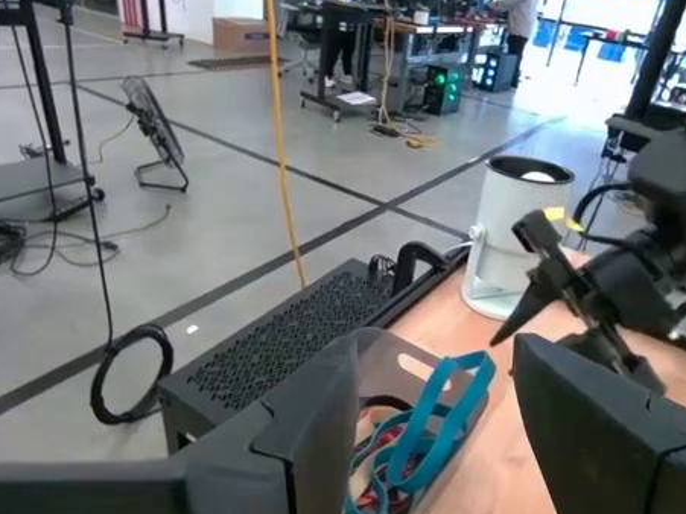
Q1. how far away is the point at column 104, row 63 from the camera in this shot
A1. 5.39 m

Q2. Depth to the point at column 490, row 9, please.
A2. 5.01 m

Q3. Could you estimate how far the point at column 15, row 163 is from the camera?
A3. 2.72 m

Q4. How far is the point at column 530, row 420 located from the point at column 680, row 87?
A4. 1.24 m

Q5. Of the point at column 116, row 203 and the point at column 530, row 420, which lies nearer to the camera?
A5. The point at column 530, row 420

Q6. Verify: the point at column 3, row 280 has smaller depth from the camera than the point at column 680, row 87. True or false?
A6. False

